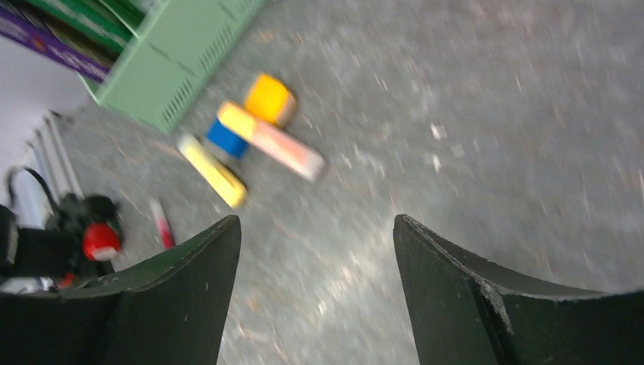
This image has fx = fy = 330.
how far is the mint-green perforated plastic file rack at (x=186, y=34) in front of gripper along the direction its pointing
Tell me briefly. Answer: Roughly 26.9 centimetres ahead of the tips.
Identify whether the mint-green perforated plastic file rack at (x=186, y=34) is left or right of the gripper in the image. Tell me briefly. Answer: Left, no doubt.
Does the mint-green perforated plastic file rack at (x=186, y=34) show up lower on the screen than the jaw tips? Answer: No.
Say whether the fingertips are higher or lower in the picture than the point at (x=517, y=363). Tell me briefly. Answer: In the picture, the fingertips appear higher than the point at (x=517, y=363).
